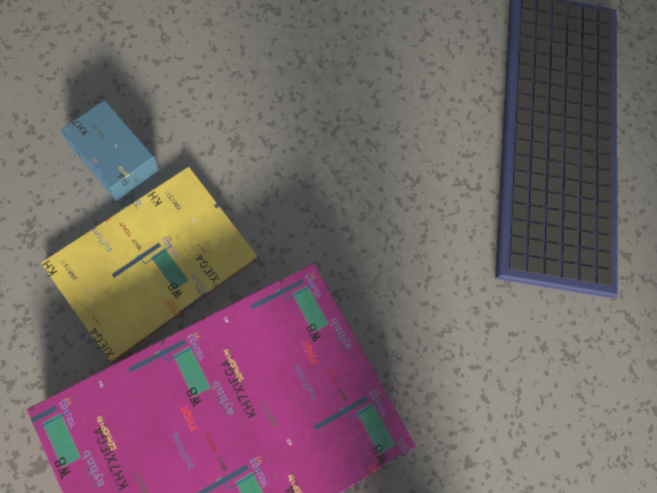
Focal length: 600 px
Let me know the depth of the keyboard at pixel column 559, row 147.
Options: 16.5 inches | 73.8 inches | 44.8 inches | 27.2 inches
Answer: 27.2 inches
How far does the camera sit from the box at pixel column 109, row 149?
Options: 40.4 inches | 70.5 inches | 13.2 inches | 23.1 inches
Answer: 23.1 inches
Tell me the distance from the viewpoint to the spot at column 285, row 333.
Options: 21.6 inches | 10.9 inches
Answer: 21.6 inches
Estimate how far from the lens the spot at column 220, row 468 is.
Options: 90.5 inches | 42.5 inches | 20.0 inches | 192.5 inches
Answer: 20.0 inches
